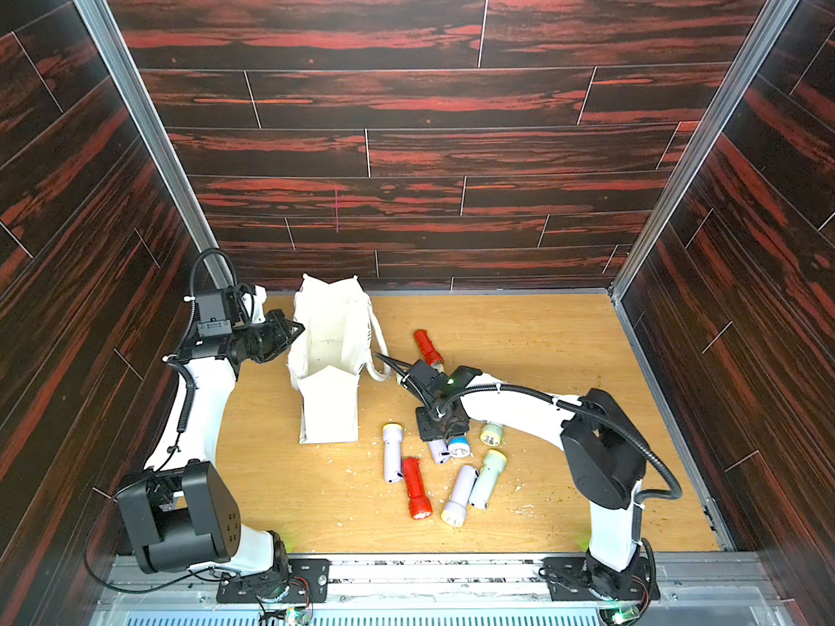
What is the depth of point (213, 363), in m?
0.565
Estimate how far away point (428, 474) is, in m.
0.873
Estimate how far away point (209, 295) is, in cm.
62.8
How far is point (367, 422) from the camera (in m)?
0.959
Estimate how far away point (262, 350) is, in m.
0.710
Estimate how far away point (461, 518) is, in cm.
79.7
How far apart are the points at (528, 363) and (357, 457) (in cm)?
50.3
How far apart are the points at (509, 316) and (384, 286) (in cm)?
38.4
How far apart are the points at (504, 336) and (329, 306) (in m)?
0.500
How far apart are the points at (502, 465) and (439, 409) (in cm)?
30.0
